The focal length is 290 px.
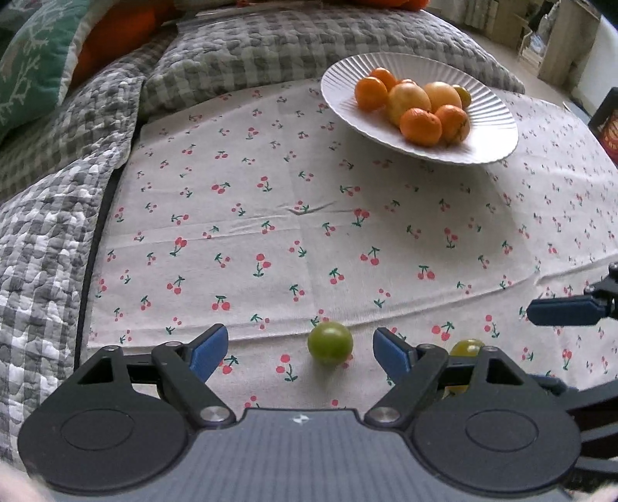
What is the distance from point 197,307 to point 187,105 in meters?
0.273

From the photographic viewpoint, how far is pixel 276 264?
21.4 centimetres

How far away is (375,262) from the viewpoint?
0.685 feet

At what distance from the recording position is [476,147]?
218 millimetres

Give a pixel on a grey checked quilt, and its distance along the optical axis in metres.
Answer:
(270, 43), 0.287 metres

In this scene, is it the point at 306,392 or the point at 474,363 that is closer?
the point at 474,363

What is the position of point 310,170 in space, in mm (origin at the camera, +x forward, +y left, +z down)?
(251, -9, -84)

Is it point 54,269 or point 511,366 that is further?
point 54,269

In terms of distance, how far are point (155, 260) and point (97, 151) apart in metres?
0.169

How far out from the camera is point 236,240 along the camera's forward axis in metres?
0.226

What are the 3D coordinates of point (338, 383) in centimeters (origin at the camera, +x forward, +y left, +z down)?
(17.4, -2.5, 7.7)

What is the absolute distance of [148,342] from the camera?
7.59 inches

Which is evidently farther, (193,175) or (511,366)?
(193,175)

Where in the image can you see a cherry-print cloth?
(294, 216)

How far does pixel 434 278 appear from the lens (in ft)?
0.653

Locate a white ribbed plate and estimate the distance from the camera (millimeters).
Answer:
(498, 128), 223 millimeters

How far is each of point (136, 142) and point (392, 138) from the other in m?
0.304

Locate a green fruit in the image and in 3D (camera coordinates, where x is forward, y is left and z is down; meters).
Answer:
(330, 343), at (0.166, -0.018, 0.047)

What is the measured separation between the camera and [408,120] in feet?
0.687

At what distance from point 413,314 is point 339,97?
0.698ft

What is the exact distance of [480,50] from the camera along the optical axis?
29.8 centimetres
